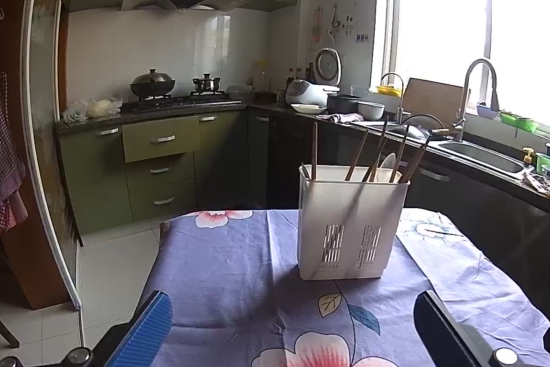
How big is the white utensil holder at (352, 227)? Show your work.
Real size ≈ 16.4 cm
Edge pixels: (351, 278), (354, 167)
Apparent size = √((354 - 351)² + (278 - 167)²) = 111 px
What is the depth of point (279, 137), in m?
1.702
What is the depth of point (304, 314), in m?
0.366
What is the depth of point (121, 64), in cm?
170.2
